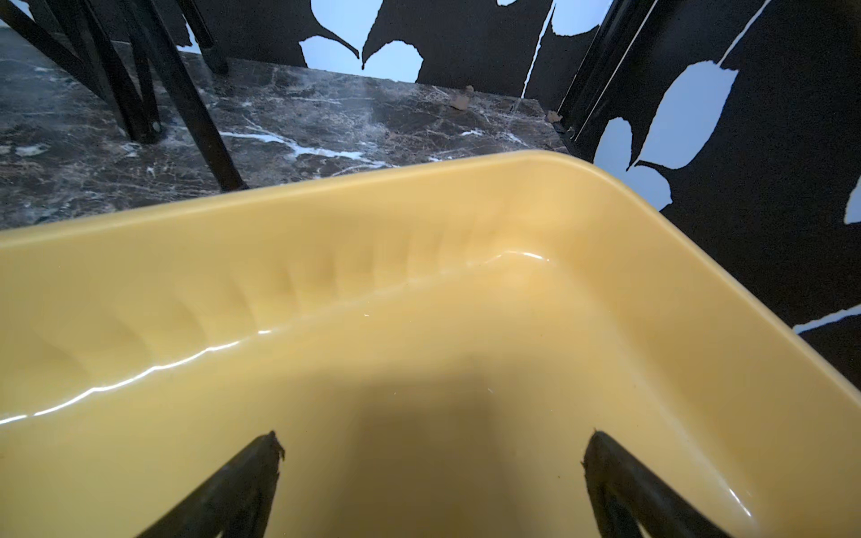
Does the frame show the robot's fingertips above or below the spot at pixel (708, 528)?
above
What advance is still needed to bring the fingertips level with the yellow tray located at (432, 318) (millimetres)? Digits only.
87
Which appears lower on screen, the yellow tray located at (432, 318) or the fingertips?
the fingertips
